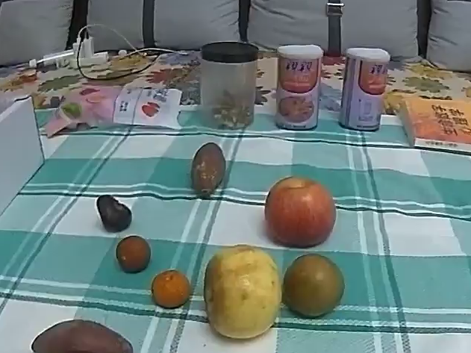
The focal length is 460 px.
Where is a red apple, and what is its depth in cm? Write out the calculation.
Position in the image: (298, 207)
Edges: (264, 211), (335, 211)
Apparent size = 335 - 264 = 71 px
Real size: about 6.6 cm
Distance from the camera = focal length * real size / apparent size = 460 * 6.6 / 71 = 42.8 cm
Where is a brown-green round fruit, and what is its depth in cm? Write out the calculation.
Position in the image: (311, 291)
Edges: (313, 254), (313, 316)
Apparent size = 316 - 254 = 62 px
Real size: about 4.9 cm
Distance from the camera = focal length * real size / apparent size = 460 * 4.9 / 62 = 36.4 cm
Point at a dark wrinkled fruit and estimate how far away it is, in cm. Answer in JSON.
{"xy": [207, 170], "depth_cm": 50.1}
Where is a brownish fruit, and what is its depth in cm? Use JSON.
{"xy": [133, 251], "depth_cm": 38.7}
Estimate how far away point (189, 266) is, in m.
0.410
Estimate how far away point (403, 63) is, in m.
1.360
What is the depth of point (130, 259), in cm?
38.6
